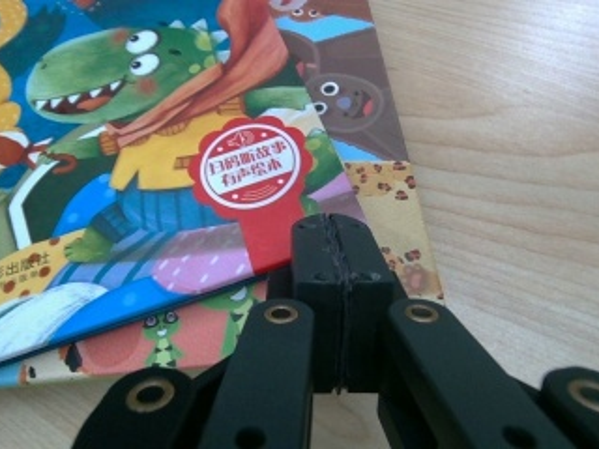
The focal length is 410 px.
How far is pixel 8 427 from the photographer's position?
12.4 centimetres

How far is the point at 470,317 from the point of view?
0.410 ft

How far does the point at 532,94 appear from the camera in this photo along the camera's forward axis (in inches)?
6.30

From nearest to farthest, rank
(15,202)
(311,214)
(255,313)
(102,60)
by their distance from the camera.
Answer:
(255,313) → (311,214) → (15,202) → (102,60)

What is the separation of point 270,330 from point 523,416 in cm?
3.6

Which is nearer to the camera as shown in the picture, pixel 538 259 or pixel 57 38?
pixel 538 259

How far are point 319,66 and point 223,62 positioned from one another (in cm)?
3.5

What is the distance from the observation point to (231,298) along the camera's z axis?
4.37 inches

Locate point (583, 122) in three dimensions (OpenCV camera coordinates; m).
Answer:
(0.105, -0.038, 0.151)

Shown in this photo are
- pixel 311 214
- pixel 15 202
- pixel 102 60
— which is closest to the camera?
pixel 311 214

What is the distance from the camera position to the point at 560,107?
0.511 feet

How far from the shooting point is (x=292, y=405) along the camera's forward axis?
1.98 inches

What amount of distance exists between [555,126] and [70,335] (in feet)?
0.58

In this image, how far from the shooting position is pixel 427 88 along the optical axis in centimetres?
16.7

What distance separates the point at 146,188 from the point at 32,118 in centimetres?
5.8

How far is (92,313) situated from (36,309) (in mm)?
17

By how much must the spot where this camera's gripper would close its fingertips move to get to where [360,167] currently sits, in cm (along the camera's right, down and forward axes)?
(1.2, -2.4, 1.6)

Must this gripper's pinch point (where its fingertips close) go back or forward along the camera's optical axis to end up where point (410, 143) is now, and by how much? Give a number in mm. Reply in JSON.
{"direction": "forward", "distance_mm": 43}

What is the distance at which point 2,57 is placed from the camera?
0.523 feet

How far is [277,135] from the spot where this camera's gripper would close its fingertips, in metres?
0.04

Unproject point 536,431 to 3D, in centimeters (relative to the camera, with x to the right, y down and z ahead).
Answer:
(2.7, 2.4, 4.7)

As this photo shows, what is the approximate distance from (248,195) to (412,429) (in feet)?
0.25

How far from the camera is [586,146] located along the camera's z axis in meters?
0.15

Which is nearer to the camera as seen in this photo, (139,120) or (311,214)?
(311,214)

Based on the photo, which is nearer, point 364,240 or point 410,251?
point 364,240

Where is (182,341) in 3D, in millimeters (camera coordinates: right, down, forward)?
(-31, 31, 108)

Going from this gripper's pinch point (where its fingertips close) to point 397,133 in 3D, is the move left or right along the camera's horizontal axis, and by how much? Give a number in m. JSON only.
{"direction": "right", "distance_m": 0.025}
